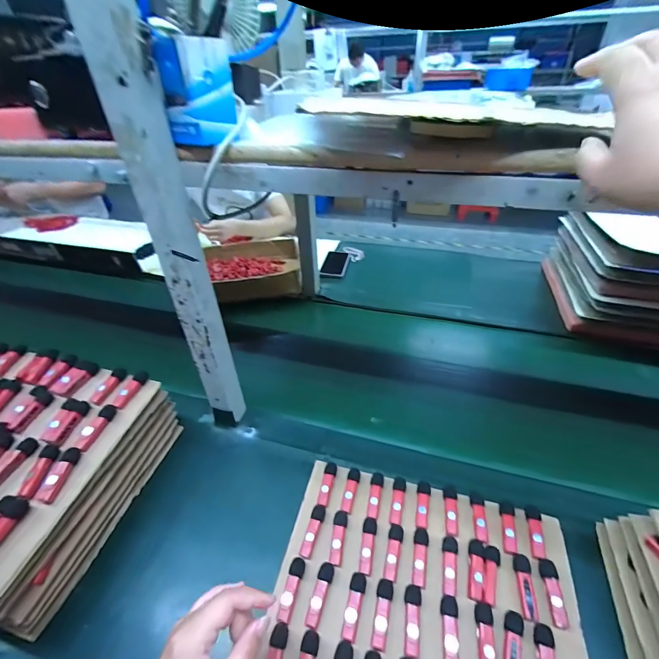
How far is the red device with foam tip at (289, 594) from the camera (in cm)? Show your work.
Edge pixels: (300, 557), (280, 622)
Physical size ≈ 8.4 cm
Size in pixels = √((300 − 280)² + (622 − 557)²) = 68 px
Focal length ≈ 340 px
Depth = focal length × physical size ÷ size in pixels = 340 × 8.4 ÷ 68 = 42.0 cm
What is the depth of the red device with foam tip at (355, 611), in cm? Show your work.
Edge pixels: (360, 573), (346, 641)
Physical size ≈ 8.3 cm
Size in pixels = √((360 − 346)² + (641 − 573)²) = 69 px
Depth = focal length × physical size ÷ size in pixels = 340 × 8.3 ÷ 69 = 40.9 cm
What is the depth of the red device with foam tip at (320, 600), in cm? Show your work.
Edge pixels: (329, 562), (309, 628)
Physical size ≈ 8.4 cm
Size in pixels = √((329 − 309)² + (628 − 562)²) = 69 px
Depth = focal length × physical size ÷ size in pixels = 340 × 8.4 ÷ 69 = 41.4 cm
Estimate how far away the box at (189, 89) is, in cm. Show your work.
Edge pixels: (187, 35), (203, 147)
Physical size ≈ 11.7 cm
Size in pixels = √((203 − 187)² + (147 − 35)²) = 113 px
Depth = focal length × physical size ÷ size in pixels = 340 × 11.7 ÷ 113 = 35.2 cm
